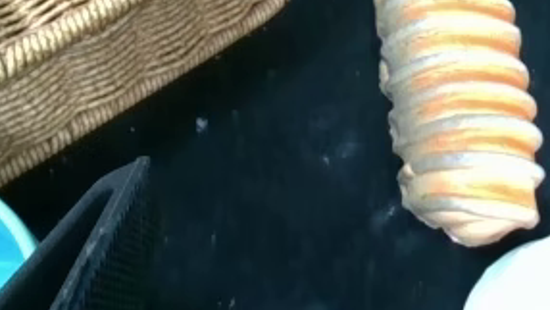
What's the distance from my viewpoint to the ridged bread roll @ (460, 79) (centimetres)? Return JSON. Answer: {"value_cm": 24.6}
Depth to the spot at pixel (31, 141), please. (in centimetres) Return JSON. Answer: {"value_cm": 25.5}
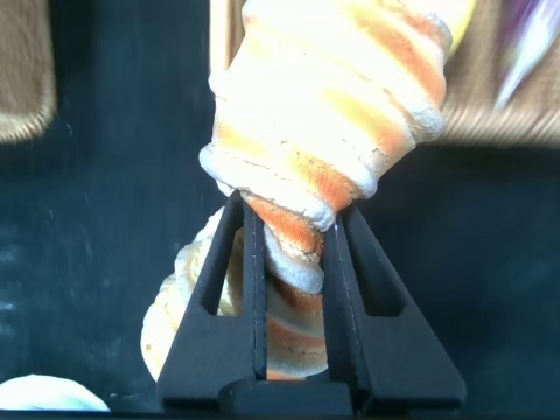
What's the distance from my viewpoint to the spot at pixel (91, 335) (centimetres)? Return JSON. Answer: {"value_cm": 23.9}
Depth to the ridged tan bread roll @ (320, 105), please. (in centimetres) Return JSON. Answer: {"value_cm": 9.6}
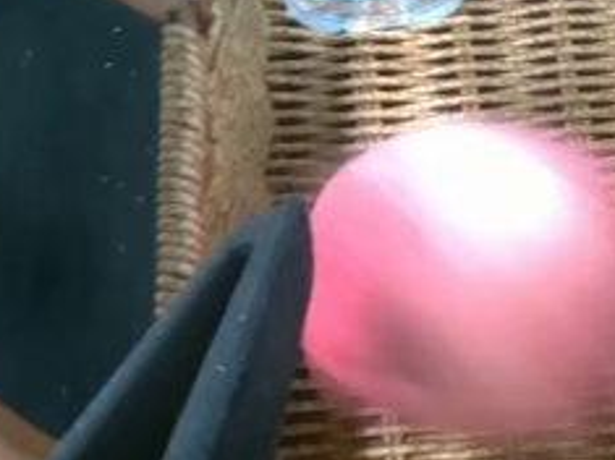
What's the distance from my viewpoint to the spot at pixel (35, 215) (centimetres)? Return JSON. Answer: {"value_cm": 26.3}
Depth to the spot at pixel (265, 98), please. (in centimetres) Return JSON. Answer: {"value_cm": 24.8}
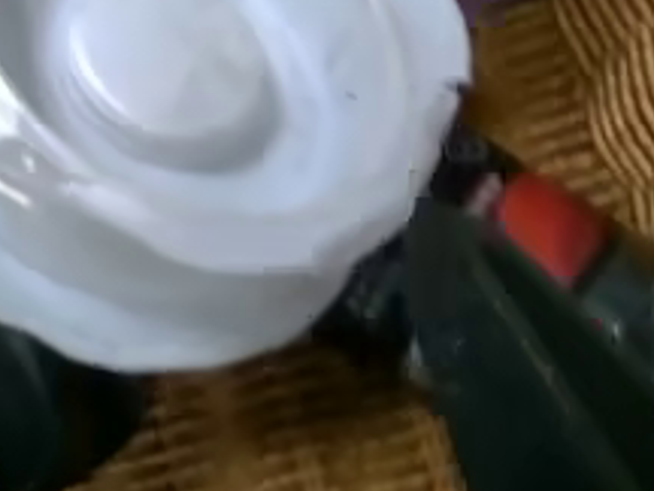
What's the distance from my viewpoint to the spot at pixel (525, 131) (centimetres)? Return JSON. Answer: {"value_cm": 26.2}
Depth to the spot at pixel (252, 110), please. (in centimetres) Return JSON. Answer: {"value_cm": 13.0}
